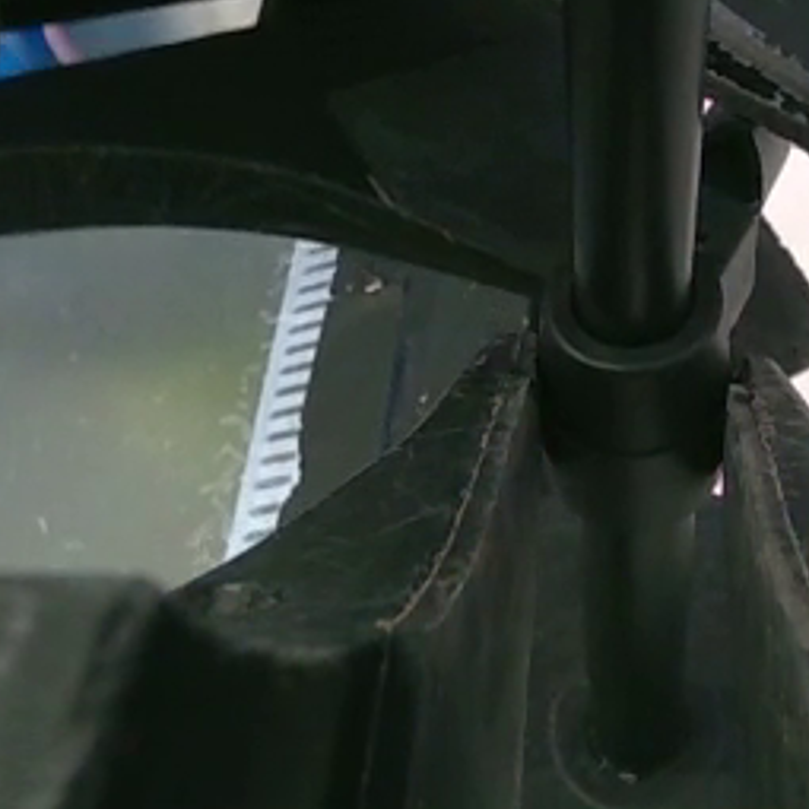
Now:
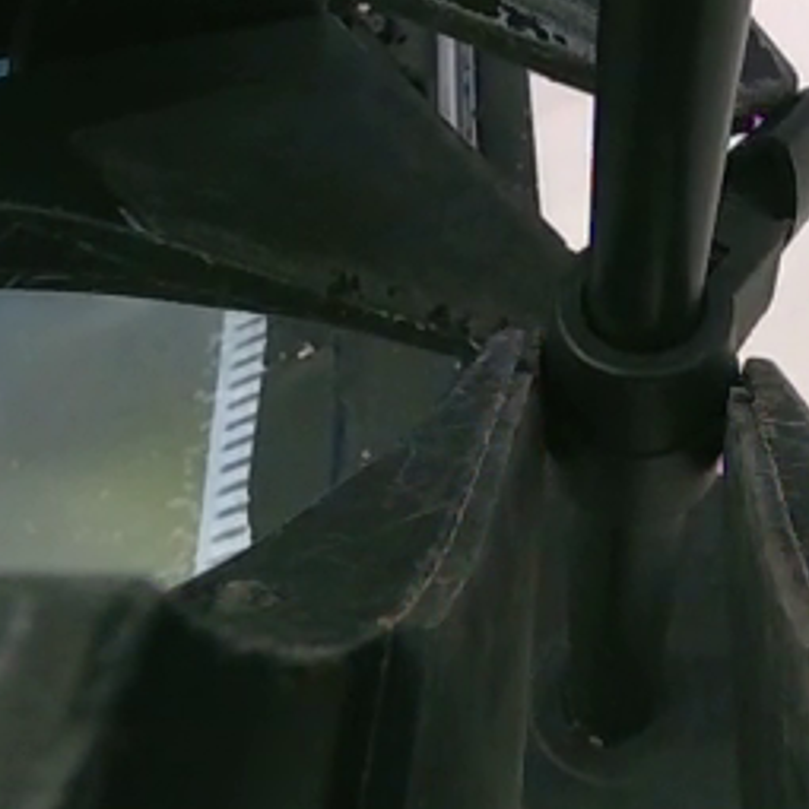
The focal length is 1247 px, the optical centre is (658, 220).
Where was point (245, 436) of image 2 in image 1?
[305, 362]
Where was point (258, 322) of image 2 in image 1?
[329, 249]
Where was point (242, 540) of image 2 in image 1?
[290, 467]
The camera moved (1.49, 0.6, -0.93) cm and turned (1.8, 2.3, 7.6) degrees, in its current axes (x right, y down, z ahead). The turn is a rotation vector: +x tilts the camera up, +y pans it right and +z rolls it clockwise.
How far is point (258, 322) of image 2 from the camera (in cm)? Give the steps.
Match in image 1: (329, 249)
Lens distortion: small
Without the rotation = (329, 249) rotated by (-1.8, -2.3, -7.6) degrees = (284, 336)
Parallax in x = 284 - 258 = 26 px
Pixels from centre = 284 - 658 = -374 px
Depth = (focal length * move right - pixels from centre * move ahead) / parallax = (1247 * 1.49 - (-374) * (-0.93)) / 26 = (1858.03 - 347.82) / 26 = 1510.21 / 26 = 58.1 cm
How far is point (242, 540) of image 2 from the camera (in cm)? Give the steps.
Match in image 1: (290, 467)
Lens distortion: small
Without the rotation = (290, 467) rotated by (-1.8, -2.3, -7.6) degrees = (272, 562)
Parallax in x = 272 - 242 = 30 px
Pixels from centre = 272 - 658 = -386 px
Depth = (focal length * move right - pixels from centre * move ahead) / parallax = (1247 * 1.49 - (-386) * (-0.93)) / 30 = (1858.03 - 358.98) / 30 = 1499.05 / 30 = 50.0 cm
